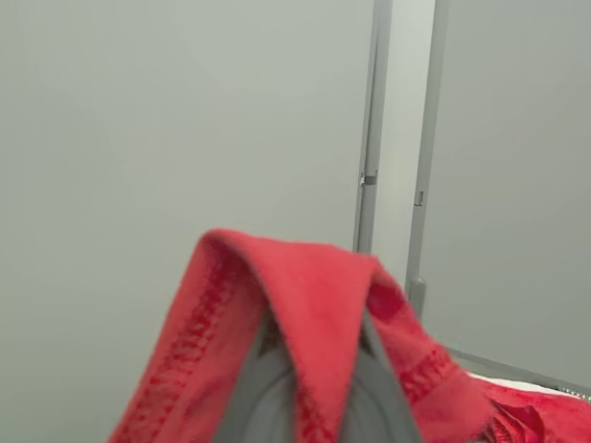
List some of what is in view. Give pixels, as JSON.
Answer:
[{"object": "red cloth", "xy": [306, 300]}]

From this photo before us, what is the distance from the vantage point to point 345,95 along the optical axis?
1051 mm

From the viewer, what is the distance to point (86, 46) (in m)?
0.613

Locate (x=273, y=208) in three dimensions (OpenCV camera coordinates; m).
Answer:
(-0.039, -0.022, 0.944)

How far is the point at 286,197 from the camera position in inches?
38.13

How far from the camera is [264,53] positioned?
33.22 inches

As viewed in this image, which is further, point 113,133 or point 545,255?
point 545,255

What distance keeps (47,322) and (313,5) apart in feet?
2.175

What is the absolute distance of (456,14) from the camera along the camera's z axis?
0.926m

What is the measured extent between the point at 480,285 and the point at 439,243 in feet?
0.388

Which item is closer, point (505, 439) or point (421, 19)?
point (505, 439)

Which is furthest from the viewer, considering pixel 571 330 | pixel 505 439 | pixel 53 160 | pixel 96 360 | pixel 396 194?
pixel 396 194

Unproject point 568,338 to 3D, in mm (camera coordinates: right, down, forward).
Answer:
(505, 217, 901)

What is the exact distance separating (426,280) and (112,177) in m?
0.668

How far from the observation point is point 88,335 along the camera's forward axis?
682 mm

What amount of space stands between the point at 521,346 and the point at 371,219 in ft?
1.341

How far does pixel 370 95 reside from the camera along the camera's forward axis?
3.629ft

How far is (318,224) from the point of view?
107.1cm
